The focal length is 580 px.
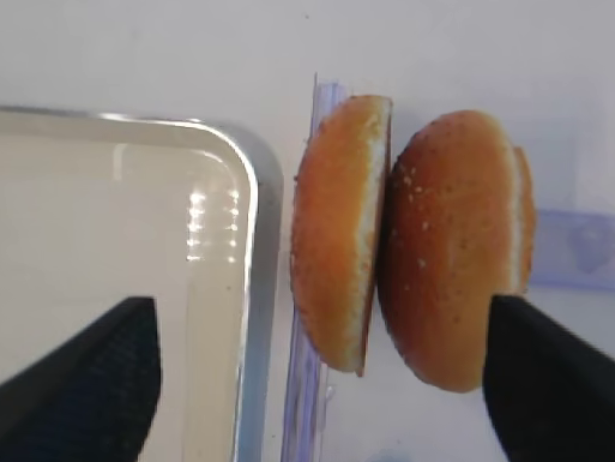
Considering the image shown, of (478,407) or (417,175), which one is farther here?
(478,407)

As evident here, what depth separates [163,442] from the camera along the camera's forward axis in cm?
26.9

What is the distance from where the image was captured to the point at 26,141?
0.868 feet

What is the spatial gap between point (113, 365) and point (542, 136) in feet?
0.69

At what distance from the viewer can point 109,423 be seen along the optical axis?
0.10 metres

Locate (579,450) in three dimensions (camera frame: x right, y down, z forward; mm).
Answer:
(38, 31, 83)

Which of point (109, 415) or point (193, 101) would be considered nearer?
point (109, 415)

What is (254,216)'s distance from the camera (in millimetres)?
247

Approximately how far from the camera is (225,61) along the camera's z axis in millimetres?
259

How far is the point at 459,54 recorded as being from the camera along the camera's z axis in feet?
0.82

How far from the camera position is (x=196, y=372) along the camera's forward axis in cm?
26.6

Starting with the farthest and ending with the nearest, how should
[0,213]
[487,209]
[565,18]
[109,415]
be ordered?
[0,213] > [565,18] > [487,209] > [109,415]

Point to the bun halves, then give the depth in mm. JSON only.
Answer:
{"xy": [421, 244], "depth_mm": 171}

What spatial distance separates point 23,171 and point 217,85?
0.09 metres

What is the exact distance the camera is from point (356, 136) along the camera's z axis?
0.554 feet

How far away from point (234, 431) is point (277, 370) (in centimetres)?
3.1

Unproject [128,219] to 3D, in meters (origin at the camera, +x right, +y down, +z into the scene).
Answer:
(-0.079, -0.005, 0.264)

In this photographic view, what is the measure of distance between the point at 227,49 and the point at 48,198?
0.10 meters
